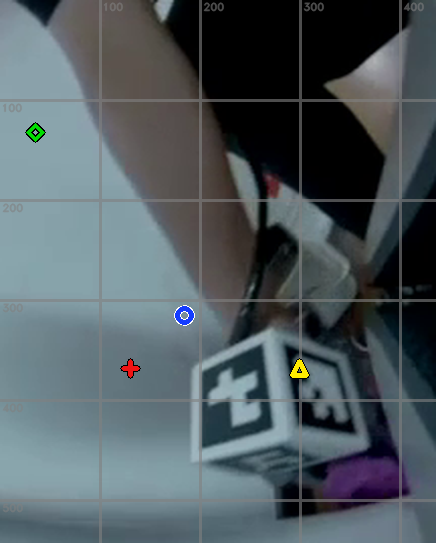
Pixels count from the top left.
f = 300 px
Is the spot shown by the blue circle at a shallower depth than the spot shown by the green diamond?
Yes.

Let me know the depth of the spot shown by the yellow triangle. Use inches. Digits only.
5.4

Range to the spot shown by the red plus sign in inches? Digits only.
19.2

